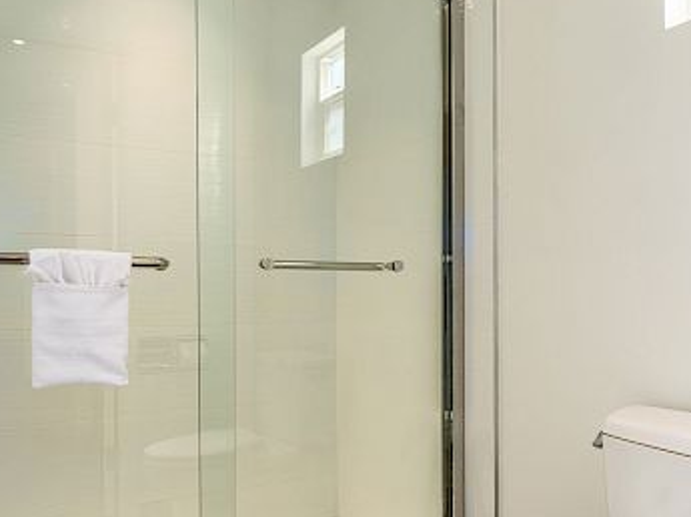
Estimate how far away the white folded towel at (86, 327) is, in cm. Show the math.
Edge pixels: (80, 249), (80, 384)
Real span ≈ 33.1 cm
Span in the image = 384 - 249 = 135 px
Focal length ≈ 680 px
Distance = focal length · real span / span in the image = 680 · 33.1 / 135 = 166.7 cm
